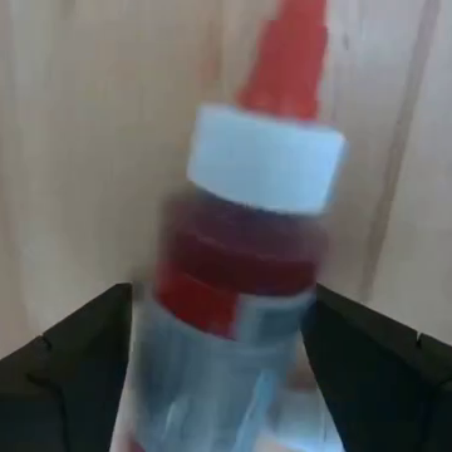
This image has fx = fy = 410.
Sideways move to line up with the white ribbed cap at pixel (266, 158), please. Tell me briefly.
Around 8mm right.
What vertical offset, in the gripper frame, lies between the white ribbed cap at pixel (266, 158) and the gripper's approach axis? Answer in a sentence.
Shift 40mm up to line up.
